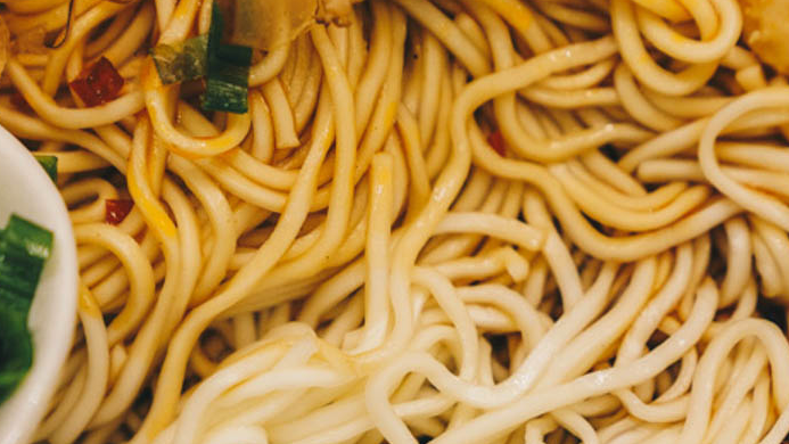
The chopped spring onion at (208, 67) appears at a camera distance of 17.0 centimetres.
